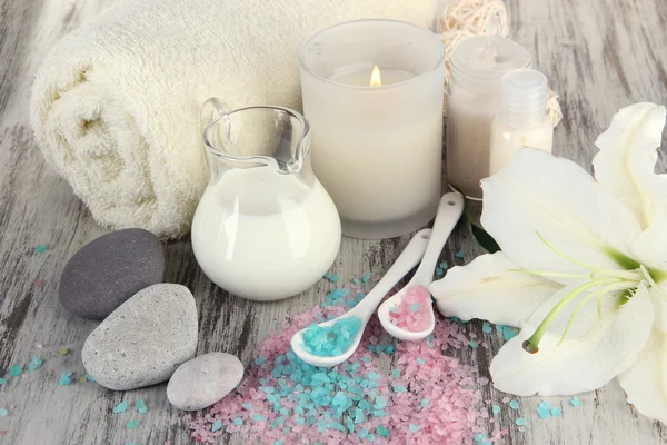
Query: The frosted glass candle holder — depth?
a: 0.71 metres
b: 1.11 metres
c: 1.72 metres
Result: a
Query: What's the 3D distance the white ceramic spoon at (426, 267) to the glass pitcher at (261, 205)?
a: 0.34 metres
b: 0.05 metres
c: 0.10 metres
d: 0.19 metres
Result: c
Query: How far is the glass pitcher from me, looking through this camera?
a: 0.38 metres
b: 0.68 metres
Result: b
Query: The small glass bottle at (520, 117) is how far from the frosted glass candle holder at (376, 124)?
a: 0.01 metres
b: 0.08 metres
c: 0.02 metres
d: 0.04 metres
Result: b
